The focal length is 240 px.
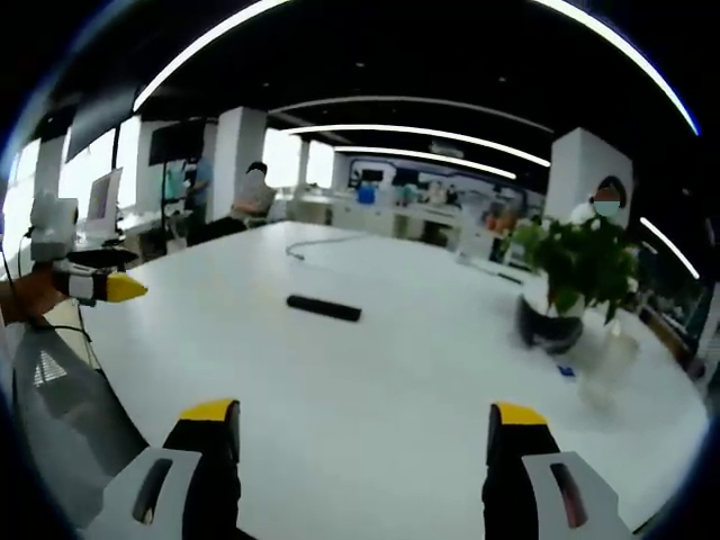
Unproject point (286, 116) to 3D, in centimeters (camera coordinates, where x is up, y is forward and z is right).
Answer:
(346.5, 367.7, -151.9)

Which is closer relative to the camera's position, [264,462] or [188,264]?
[264,462]

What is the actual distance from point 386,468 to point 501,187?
5166 millimetres

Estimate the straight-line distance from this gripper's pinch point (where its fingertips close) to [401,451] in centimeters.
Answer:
14.4

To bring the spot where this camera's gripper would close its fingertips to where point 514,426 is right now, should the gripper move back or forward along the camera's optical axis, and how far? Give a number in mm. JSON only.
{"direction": "back", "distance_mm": 56}

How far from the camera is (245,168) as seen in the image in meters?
3.403

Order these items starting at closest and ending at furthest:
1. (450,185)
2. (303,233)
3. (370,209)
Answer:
(303,233) < (370,209) < (450,185)

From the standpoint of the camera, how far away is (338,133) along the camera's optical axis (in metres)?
4.712

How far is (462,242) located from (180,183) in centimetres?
292.4

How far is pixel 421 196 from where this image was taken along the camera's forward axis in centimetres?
387.6

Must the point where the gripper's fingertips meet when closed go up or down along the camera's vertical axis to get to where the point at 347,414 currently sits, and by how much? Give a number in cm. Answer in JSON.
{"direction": "down", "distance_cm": 9.0}

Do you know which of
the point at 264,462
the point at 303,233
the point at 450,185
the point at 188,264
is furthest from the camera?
the point at 450,185

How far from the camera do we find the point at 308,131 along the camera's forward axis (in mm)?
4304

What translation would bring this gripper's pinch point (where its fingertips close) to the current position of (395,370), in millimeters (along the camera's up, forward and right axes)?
(-62, 200, 36)

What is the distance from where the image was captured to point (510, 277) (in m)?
0.827

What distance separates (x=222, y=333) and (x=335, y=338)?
195 mm

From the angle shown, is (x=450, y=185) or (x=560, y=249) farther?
(x=450, y=185)

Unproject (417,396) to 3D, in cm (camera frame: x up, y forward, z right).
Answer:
(-14.0, 28.4, 7.3)

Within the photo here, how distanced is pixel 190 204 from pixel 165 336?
2400 millimetres

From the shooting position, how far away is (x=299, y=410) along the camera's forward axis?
0.245 metres

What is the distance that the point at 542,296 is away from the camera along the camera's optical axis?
0.691 meters

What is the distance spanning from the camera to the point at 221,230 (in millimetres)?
2021

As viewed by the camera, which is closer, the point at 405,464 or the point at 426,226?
the point at 405,464

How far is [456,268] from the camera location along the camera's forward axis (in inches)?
32.59

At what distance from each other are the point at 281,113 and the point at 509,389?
517.4 cm

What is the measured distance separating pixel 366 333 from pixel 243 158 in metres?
4.224

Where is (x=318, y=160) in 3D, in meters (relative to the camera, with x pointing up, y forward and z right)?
(3.043, 4.976, -1.019)
